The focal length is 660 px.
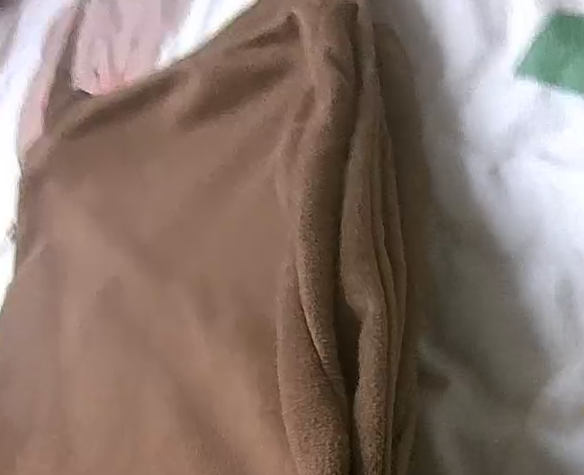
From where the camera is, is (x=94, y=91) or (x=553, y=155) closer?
(x=553, y=155)

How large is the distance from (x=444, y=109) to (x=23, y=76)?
0.438 metres

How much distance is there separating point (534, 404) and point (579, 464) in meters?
0.025

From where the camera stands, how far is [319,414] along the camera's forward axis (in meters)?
0.143

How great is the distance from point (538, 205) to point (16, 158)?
42.8 cm

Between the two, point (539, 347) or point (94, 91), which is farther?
point (94, 91)

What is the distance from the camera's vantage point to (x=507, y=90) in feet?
0.833

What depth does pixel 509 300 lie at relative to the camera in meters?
0.222

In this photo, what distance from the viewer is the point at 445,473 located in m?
0.212

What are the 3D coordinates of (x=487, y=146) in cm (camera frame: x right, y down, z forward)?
(7.4, -3.7, 25.1)

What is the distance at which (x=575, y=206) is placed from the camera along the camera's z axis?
21.8 cm

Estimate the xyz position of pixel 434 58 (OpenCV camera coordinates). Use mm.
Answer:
(60, -80, 284)

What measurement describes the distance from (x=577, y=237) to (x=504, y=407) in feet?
0.208

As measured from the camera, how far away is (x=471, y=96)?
26.4 cm

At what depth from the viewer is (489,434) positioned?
0.684 feet

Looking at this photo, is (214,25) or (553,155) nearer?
(553,155)

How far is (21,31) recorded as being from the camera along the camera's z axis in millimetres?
628

